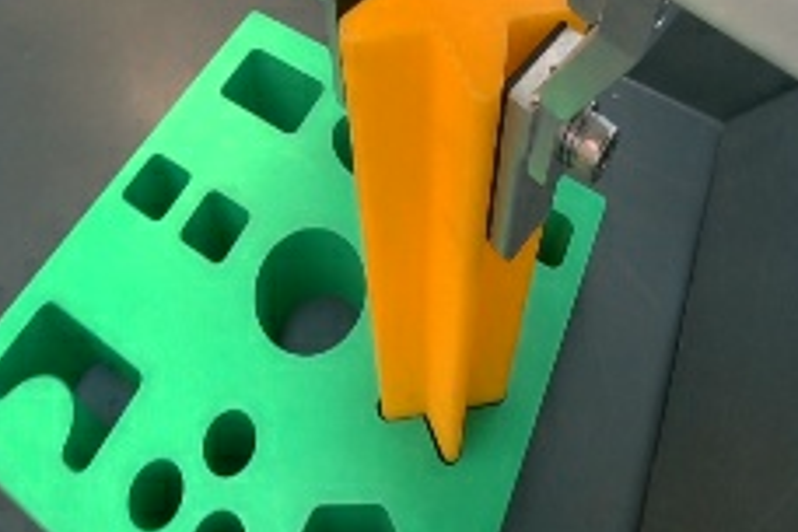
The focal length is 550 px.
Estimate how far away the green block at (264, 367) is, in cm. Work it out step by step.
True size ~ 22.4 cm
Opposite edges: (58, 256), (505, 498)
Size in pixels = sqrt((505 - 58)**2 + (498 - 256)**2) = 508 px
Distance = focal length * true size / size in pixels = 550 * 22.4 / 508 = 24.3 cm
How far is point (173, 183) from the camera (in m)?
0.303
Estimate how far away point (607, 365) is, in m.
0.301
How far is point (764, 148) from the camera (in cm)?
32.7
